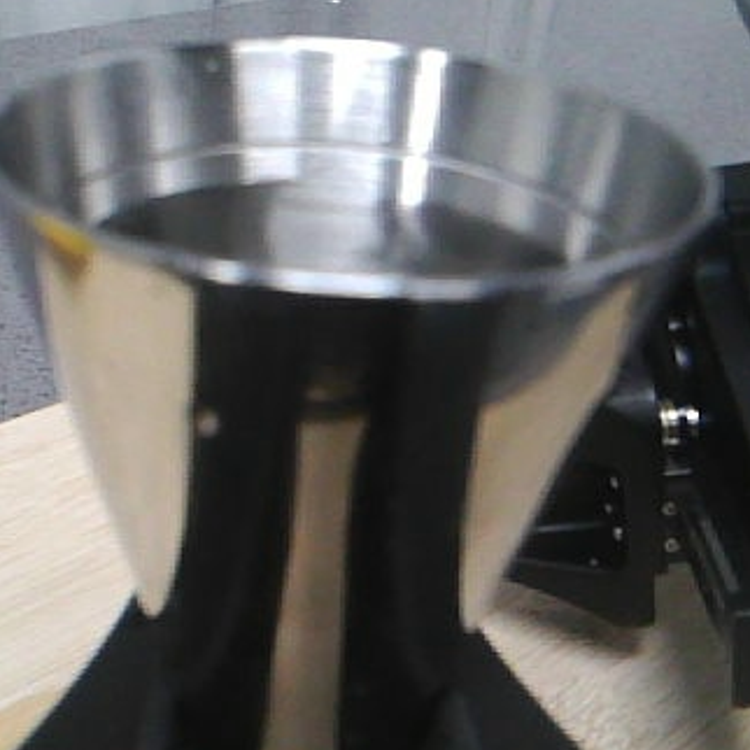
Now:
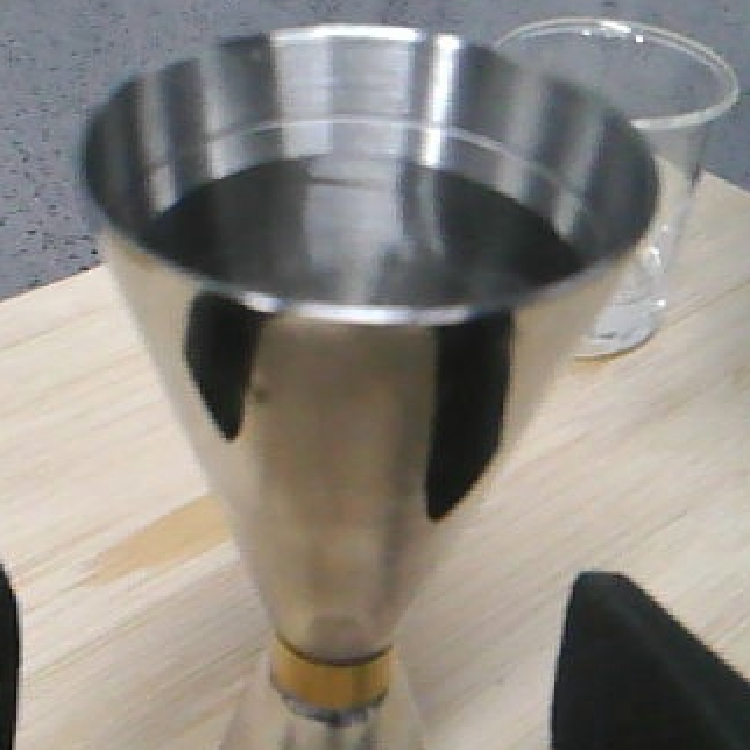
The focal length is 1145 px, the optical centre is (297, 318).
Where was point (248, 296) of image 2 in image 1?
moved
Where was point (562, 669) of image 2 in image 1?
on the gripper
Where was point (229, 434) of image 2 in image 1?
moved
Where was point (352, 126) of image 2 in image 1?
moved
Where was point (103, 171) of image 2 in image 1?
moved
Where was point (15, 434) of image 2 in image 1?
out of view
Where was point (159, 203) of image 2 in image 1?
moved
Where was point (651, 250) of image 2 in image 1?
hidden
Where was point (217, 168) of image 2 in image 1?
moved
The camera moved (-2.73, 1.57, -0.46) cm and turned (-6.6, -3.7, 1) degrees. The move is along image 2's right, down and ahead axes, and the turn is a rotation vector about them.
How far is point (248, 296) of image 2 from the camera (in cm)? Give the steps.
In image 1: it moved, so can't triangulate
Depth ~ 8.4 cm
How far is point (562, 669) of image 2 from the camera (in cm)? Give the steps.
In image 1: it moves with the camera, so can't triangulate
Depth ~ 11.3 cm
